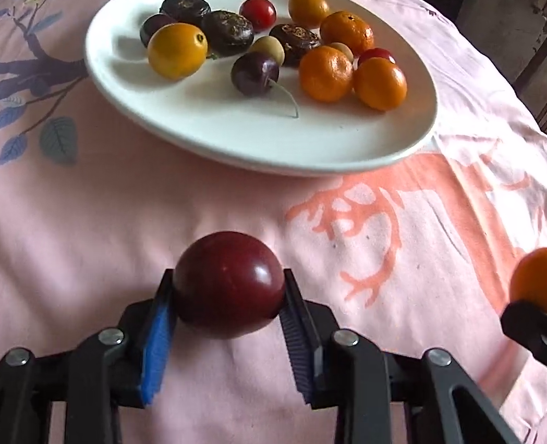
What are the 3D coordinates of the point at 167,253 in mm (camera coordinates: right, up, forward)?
(-47, -14, 137)

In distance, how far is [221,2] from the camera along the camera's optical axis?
240mm

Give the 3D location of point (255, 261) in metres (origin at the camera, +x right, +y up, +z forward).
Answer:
(-0.006, -0.013, 0.102)

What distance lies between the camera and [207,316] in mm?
98

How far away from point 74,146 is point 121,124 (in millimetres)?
30

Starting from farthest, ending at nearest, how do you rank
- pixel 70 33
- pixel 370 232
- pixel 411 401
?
pixel 70 33 → pixel 370 232 → pixel 411 401

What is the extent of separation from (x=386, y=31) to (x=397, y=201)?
0.557ft

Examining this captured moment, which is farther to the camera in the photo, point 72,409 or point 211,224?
point 211,224

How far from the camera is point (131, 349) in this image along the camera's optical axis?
74 millimetres

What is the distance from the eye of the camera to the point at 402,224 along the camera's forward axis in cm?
17.6

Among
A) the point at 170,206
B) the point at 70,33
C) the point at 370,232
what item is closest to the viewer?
the point at 170,206

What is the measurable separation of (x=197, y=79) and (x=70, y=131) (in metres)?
0.087

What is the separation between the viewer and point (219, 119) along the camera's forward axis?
0.174 metres

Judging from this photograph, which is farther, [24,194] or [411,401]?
[24,194]

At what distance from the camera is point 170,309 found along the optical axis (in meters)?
0.102

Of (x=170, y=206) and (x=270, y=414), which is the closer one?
(x=270, y=414)

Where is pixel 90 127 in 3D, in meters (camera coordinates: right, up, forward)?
(-0.105, 0.054, 0.157)

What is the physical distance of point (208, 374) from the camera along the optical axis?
0.118 metres

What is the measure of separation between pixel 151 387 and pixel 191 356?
51 millimetres

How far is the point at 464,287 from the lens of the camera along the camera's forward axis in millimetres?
165

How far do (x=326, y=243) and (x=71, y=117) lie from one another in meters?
0.164

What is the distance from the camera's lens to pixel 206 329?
10.2 cm

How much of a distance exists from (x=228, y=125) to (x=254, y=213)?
0.055m
